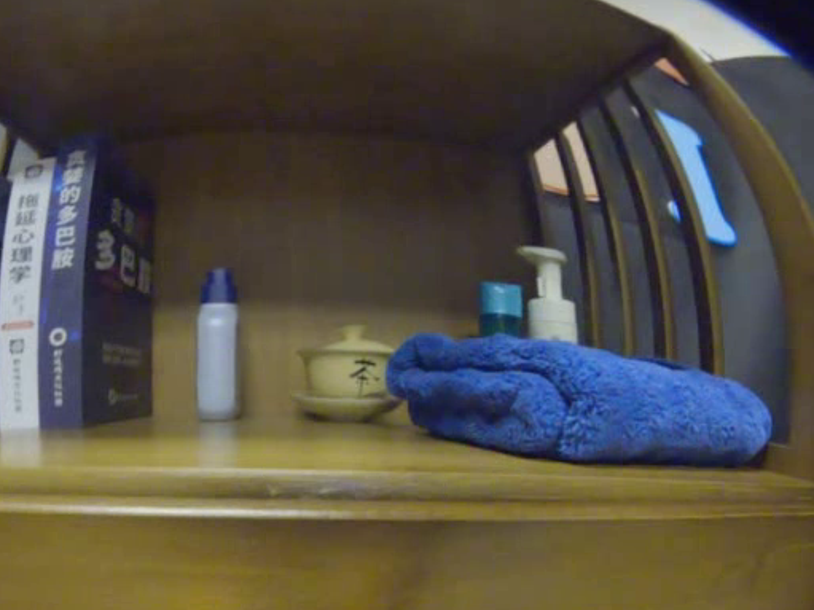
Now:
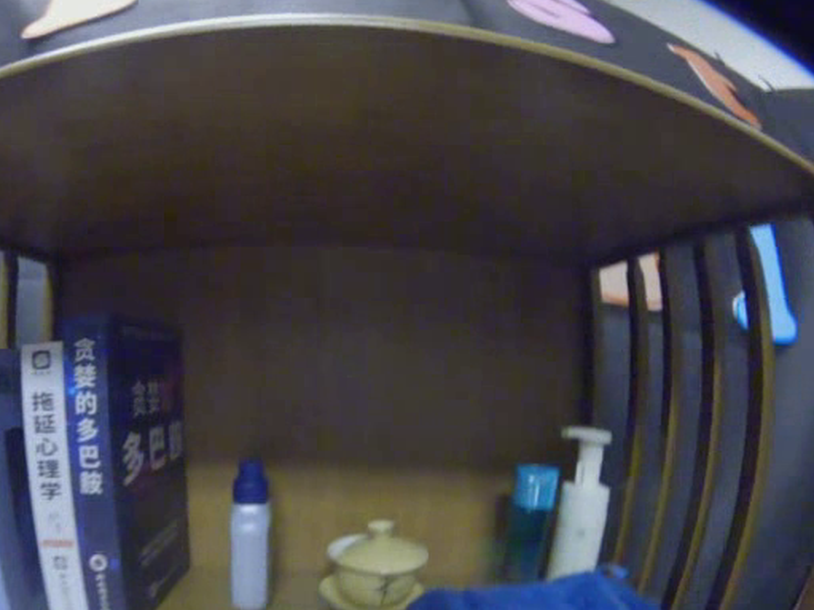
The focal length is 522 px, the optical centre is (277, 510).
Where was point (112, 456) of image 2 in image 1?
[86, 239]
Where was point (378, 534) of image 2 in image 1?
[349, 335]
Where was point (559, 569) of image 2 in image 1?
hidden
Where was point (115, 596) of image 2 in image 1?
[71, 377]
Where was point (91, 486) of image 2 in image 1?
[62, 261]
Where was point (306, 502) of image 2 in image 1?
[272, 337]
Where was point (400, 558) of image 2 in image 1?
[374, 347]
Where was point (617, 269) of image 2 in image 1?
[548, 149]
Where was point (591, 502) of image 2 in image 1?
[559, 313]
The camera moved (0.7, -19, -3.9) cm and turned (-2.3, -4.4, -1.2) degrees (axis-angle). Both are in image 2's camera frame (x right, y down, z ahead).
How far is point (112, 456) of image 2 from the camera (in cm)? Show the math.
In image 1: (86, 239)
Lens distortion: too large to triangulate
Estimated depth: about 33.6 cm
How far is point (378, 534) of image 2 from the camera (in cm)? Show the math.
In image 1: (349, 335)
Lens distortion: too large to triangulate
Estimated depth: about 41.4 cm
